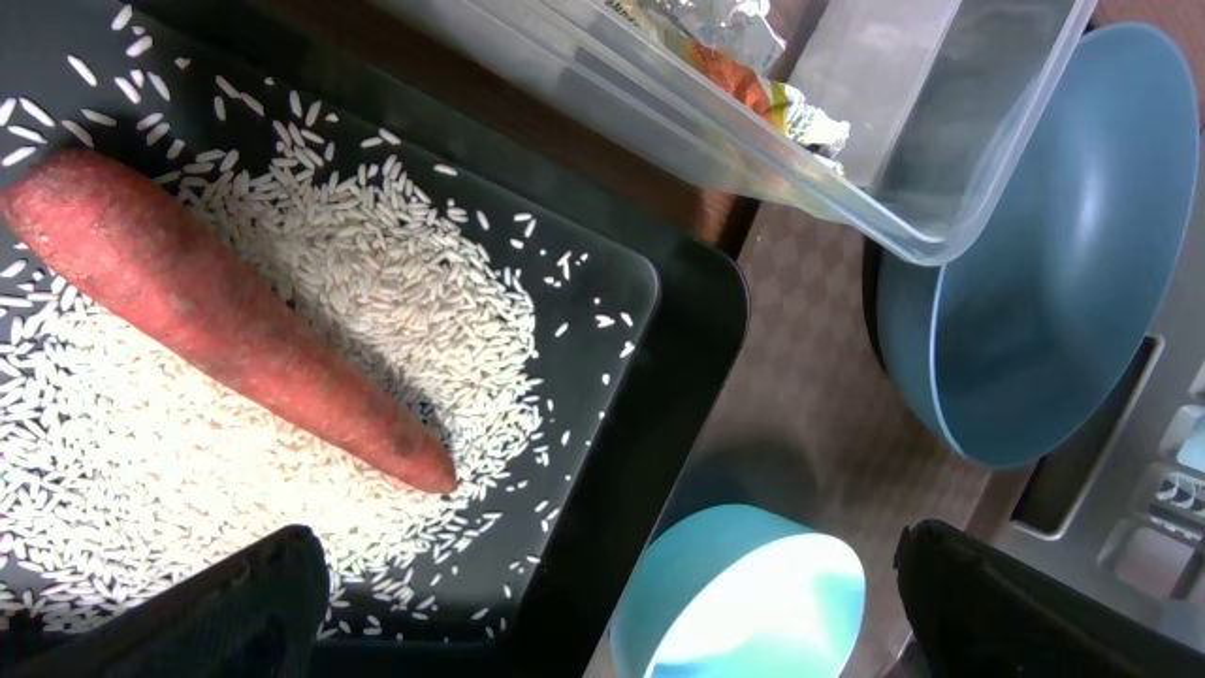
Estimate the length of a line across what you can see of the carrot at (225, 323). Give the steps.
Physical size ≈ 12.4 cm
Edge pixels: (33, 169), (434, 490)
Size in pixels = √((434 - 33)² + (490 - 169)²) = 514 px
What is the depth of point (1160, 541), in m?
0.362
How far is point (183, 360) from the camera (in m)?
0.161
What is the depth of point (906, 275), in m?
0.249
